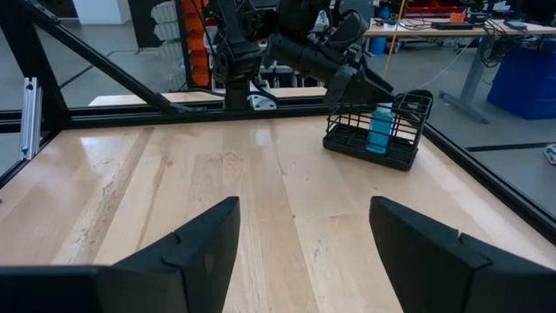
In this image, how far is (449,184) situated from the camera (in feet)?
1.445

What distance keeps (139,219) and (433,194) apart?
16.32 inches

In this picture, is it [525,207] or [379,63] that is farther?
[379,63]

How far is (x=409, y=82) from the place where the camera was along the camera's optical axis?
3329mm

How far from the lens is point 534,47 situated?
8.137 feet

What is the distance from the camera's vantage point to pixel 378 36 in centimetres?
208.4

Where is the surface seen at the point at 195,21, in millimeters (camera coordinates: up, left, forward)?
(1142, 698, 2408)

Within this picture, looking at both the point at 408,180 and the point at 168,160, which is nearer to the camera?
the point at 408,180

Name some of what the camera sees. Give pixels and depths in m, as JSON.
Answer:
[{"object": "blue tube", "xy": [381, 131], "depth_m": 0.464}]

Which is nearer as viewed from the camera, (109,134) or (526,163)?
(109,134)

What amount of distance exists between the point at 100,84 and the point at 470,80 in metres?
3.831

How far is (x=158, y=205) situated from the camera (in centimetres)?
39.8

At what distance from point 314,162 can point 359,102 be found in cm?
12.2

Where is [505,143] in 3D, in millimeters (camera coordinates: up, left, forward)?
(104, -1823, 2283)

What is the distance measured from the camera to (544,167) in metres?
1.992

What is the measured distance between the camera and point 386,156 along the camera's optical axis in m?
0.479

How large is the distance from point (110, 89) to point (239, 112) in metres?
2.962

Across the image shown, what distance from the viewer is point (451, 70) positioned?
376.6 cm
